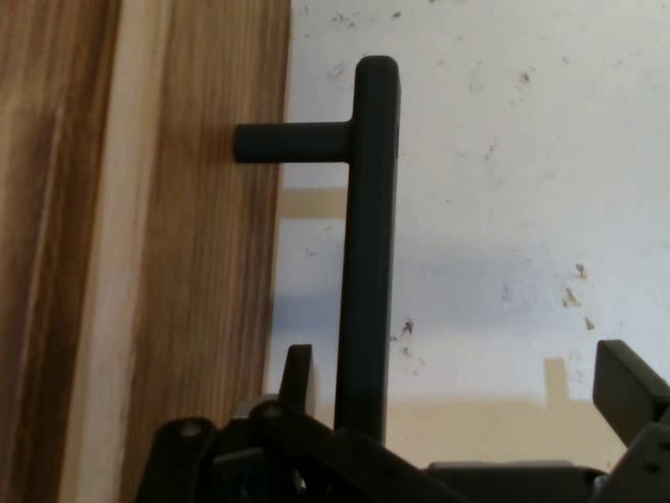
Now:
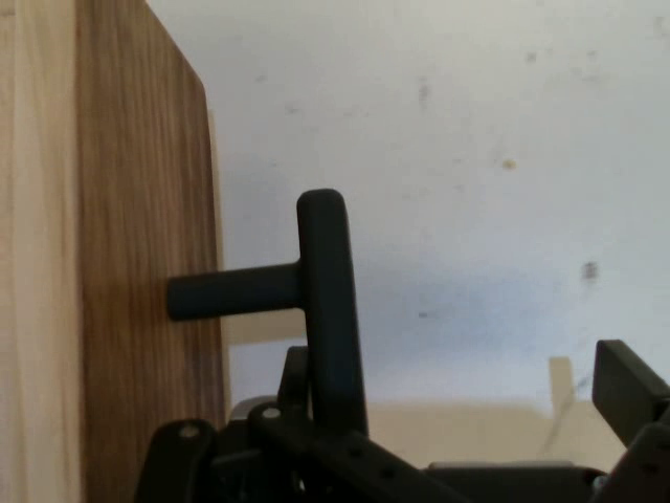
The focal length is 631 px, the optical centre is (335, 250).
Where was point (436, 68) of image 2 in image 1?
out of view
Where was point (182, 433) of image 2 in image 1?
on the gripper
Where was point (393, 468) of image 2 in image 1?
on the gripper
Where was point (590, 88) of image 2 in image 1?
out of view
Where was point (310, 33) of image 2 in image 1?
out of view
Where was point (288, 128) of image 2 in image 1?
out of view
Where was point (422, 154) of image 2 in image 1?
out of view
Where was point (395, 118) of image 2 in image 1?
out of view
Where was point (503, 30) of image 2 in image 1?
out of view
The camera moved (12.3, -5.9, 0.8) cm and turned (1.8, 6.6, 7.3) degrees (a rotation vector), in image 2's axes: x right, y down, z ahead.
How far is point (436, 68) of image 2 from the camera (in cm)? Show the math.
Same point in image 1: out of view, so can't triangulate
Depth ≈ 26.9 cm
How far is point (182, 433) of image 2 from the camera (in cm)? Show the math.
Same point in image 1: it moves with the camera, so can't triangulate
Depth ≈ 12.1 cm
